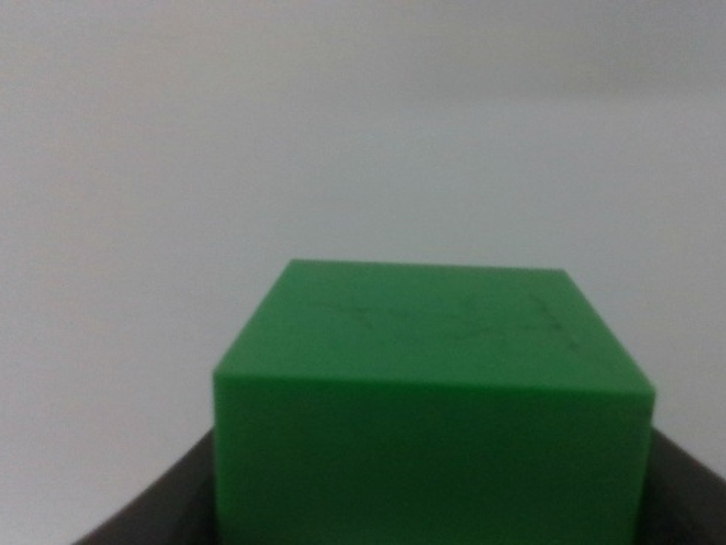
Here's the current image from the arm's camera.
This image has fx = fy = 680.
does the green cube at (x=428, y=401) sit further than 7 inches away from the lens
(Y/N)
N
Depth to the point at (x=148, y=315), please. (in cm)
22.3 centimeters
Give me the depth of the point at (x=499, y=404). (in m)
0.088 meters
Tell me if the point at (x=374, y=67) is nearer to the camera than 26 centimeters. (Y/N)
Y
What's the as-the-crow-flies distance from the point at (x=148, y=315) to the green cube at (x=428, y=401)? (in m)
0.156 meters
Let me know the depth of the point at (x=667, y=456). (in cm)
9.2 centimeters
